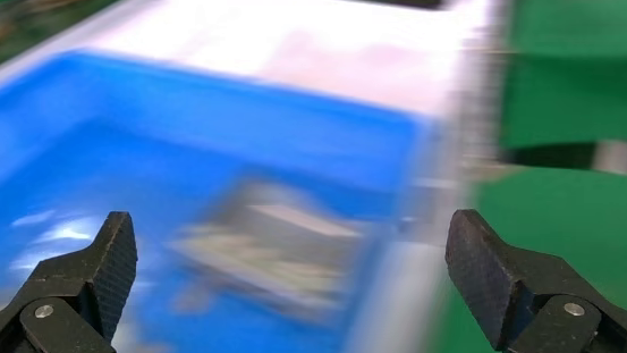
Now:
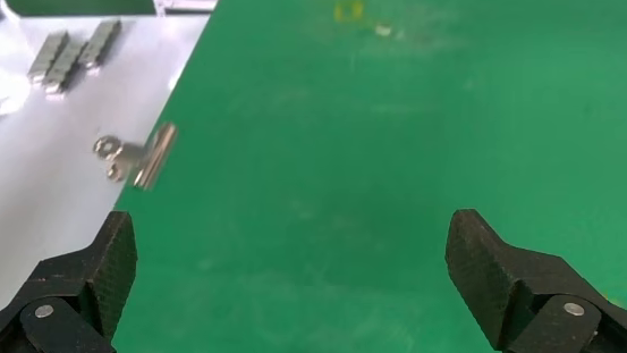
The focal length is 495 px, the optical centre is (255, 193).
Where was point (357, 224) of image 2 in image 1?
out of view
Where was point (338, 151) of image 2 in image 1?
out of view
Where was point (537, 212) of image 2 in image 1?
out of view
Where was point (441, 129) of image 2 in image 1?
out of view
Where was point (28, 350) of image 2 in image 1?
on the gripper
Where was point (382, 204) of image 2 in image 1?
out of view
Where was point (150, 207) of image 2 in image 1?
out of view
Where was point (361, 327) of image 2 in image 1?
out of view
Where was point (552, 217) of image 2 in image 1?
out of view
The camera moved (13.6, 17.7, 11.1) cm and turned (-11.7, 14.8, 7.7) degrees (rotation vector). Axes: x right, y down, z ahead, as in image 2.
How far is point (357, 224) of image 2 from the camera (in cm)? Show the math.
In image 1: out of view, so can't triangulate
Depth ~ 34.8 cm
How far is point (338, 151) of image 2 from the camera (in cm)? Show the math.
In image 1: out of view, so can't triangulate
Depth ~ 39.9 cm
